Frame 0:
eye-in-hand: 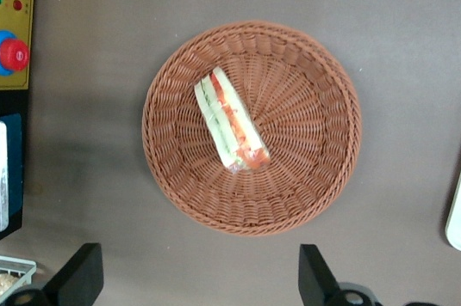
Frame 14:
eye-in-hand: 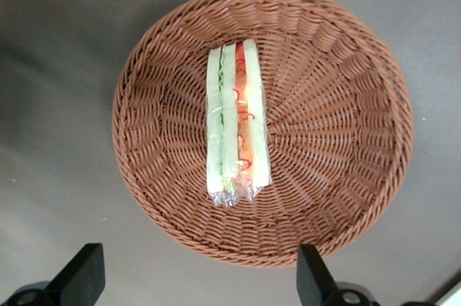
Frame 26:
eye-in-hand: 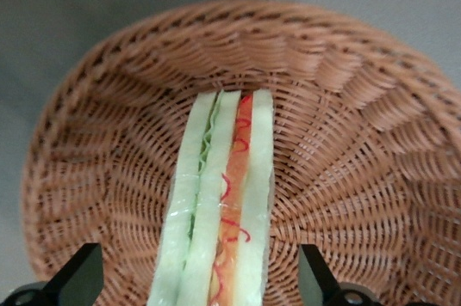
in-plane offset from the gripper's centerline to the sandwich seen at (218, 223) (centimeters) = right by 0.8 / up by 1.4
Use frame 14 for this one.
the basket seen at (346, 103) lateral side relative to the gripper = right
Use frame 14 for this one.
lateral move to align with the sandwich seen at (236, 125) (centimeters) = right by 2.0
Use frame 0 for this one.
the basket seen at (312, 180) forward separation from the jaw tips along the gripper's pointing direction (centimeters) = 31.6
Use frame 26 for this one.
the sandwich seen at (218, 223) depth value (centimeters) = 15.9
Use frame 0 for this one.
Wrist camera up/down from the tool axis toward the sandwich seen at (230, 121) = up
